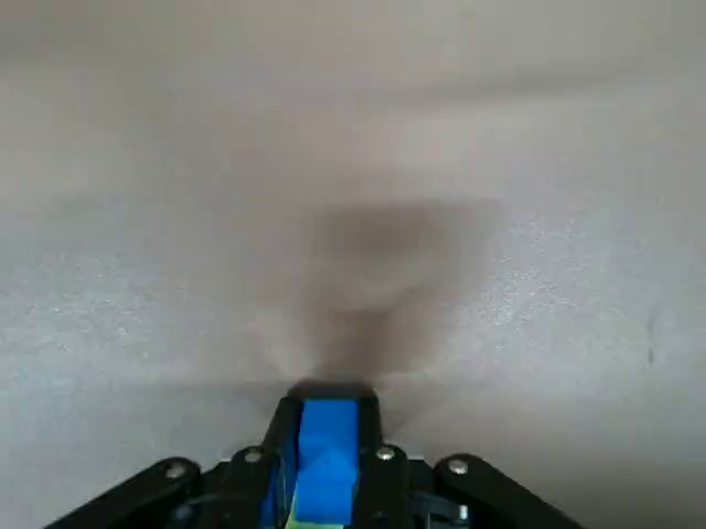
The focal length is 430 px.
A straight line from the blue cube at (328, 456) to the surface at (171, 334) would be 7 centimetres long.
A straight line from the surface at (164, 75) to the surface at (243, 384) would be 10 centimetres long.
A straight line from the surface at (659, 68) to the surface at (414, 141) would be 7 centimetres long.
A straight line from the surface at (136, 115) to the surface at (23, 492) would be 17 centimetres long.
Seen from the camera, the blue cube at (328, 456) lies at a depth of 12 centimetres.
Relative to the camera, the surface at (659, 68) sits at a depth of 11 centimetres.
